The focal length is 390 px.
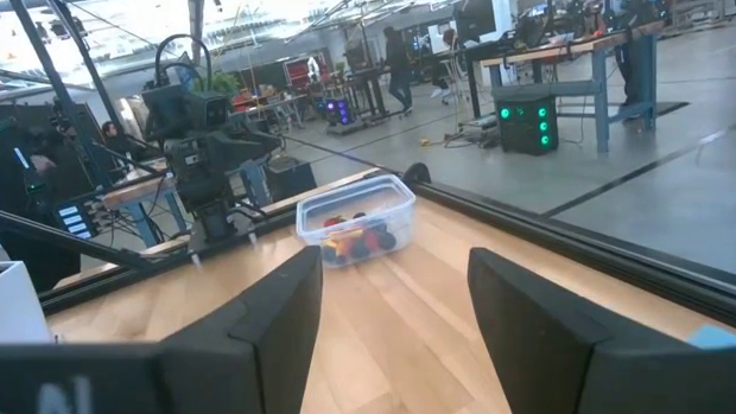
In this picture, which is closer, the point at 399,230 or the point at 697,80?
the point at 399,230

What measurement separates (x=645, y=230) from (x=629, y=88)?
1.990 metres

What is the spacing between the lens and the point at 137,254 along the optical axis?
2.252 ft

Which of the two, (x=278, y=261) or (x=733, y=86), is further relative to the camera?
(x=733, y=86)

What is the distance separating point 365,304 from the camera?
0.442 meters

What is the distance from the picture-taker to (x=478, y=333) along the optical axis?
352mm

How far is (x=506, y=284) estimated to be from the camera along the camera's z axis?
0.276 feet

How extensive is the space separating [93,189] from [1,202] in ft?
1.272

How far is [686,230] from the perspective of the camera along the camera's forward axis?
1.872 m

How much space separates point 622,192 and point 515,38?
2.008 meters

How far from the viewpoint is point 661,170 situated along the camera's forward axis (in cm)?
255.4

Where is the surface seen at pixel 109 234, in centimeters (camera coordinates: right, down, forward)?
(-142.2, 15.0, 208.1)

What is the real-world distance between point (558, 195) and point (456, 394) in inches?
103.70

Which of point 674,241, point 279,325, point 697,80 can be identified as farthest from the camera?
point 697,80

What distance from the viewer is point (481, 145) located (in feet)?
13.722

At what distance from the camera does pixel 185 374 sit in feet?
0.126

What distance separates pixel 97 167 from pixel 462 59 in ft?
12.530

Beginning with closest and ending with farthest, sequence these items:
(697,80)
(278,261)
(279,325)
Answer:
1. (279,325)
2. (278,261)
3. (697,80)

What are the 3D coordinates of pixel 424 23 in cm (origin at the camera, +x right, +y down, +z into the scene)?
(70.8, -231.5, 479.1)

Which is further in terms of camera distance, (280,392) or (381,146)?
(381,146)

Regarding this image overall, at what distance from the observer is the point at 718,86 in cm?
377.8

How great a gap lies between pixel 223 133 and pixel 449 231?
1.226ft

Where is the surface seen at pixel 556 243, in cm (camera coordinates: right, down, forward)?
(21.5, 4.2, 43.9)
